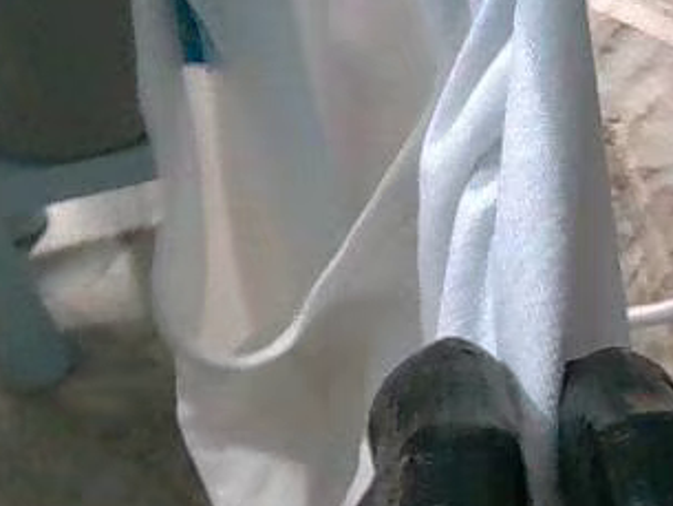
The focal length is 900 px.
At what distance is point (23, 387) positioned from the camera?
1.030 meters

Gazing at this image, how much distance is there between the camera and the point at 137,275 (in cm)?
112.6

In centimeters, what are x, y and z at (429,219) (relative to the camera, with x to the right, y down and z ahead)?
(1.2, -0.4, 11.3)

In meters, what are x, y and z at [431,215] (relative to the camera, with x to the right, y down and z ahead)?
(0.012, -0.005, 0.112)

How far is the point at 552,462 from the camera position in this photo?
3.19 inches

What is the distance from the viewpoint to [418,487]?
0.217ft

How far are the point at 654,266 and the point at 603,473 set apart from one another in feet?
3.617

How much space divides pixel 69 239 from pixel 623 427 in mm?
1152

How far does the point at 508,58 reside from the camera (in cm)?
11.0

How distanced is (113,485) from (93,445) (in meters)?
0.054

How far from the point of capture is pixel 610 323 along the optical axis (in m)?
0.096

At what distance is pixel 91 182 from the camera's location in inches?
34.54

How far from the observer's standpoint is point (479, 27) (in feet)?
0.370

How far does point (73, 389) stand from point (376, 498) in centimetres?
100.3

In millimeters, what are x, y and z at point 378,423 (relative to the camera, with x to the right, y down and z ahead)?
(4, 16, 81)

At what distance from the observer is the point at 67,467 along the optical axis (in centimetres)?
96.7
